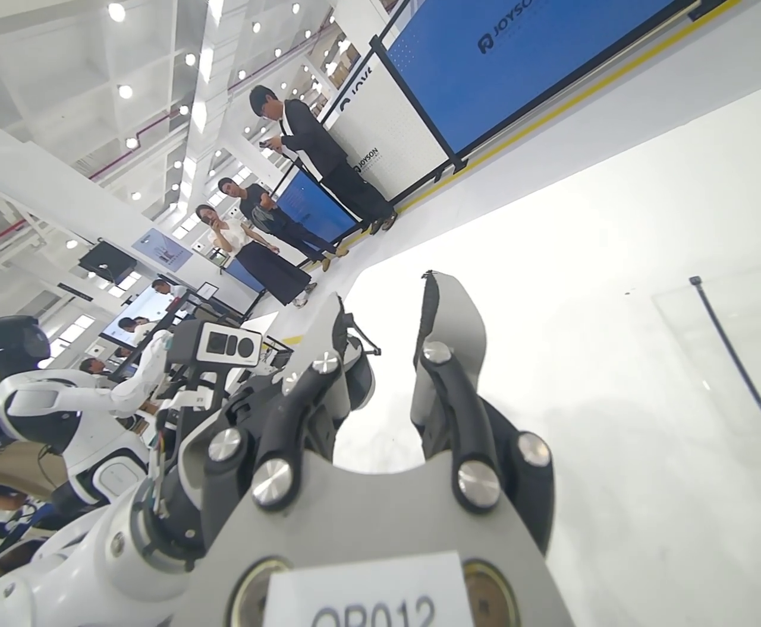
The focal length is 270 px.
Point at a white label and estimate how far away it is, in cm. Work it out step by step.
Pixel: (421, 591)
Endpoints: (269, 589), (465, 589)
Apparent size = 465 − 269 = 196 px
Actual size ≈ 3.4 cm
Depth = focal length × actual size ÷ apparent size = 270 × 3.4 ÷ 196 = 4.7 cm
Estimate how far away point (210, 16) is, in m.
3.461
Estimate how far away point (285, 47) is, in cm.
432.4
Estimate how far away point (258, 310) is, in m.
4.435
